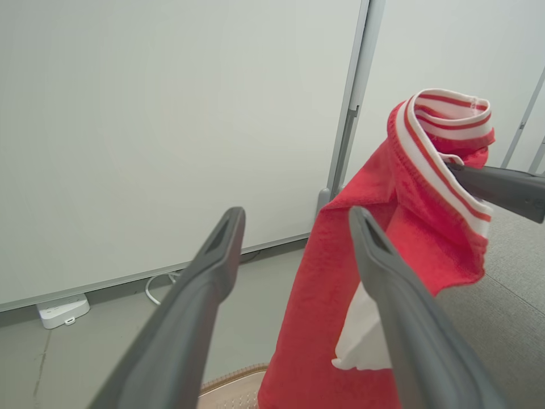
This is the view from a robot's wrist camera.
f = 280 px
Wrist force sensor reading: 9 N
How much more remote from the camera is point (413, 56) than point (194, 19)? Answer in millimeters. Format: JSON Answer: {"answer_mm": 245}
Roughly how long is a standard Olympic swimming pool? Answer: A standard Olympic swimming pool is 50 metres long.
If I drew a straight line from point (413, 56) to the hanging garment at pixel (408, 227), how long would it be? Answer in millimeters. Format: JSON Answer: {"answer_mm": 833}
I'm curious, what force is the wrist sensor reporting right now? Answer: The wrist force sensor is reporting 9 N.
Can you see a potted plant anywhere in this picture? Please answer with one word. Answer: No
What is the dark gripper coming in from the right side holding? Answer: It is holding a red piece of fabric with white and red striped trim.
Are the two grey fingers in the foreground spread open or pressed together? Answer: They are spread open with a wide gap between them.
